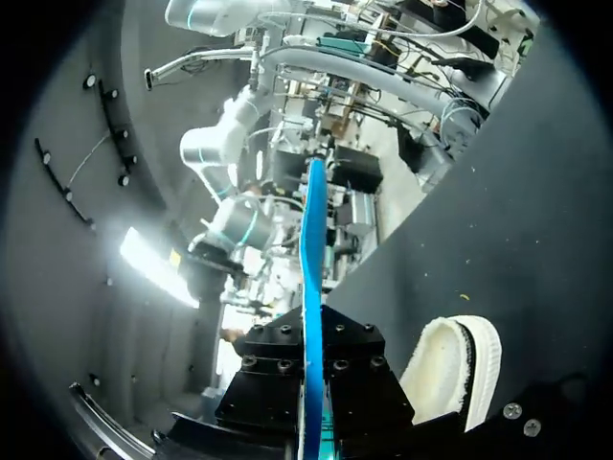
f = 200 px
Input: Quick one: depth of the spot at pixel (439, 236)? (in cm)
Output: 21.9
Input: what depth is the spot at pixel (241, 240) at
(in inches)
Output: 20.0
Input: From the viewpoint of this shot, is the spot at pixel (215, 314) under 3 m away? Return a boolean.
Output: false
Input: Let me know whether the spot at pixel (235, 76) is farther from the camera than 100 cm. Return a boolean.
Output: true
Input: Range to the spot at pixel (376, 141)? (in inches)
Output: 91.5
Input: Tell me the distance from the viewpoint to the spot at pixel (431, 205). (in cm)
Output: 24.4
